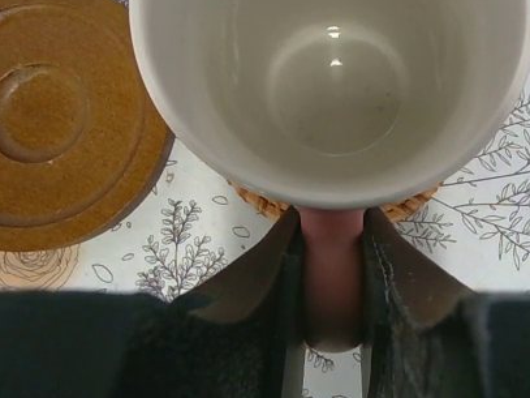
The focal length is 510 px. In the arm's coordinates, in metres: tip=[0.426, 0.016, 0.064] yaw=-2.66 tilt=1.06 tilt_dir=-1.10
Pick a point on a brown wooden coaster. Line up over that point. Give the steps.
Brown wooden coaster: at (43, 140)
Where the gripper would land: (334, 209)
Error right in the picture ≈ -0.114 m
Error up in the picture ≈ 0.029 m
Picture right, in the arm's axes = (cos(yaw), sin(yaw)) = (cos(-2.66), sin(-2.66)) = (-0.886, -0.463)
Picture up, in the arm's axes = (-sin(yaw), cos(yaw)) = (0.463, -0.886)
Move = error right × picture right + error up × picture up = -0.114 × (-0.886, -0.463) + 0.029 × (0.463, -0.886) = (0.114, 0.027) m
Goal = tip + move = (0.426, 0.016) + (0.114, 0.027) = (0.540, 0.043) m
Length of the move = √(0.114² + 0.027²) = 0.117 m
Already lined up (within 0.02 m)? 0.117 ≥ 0.02, so no
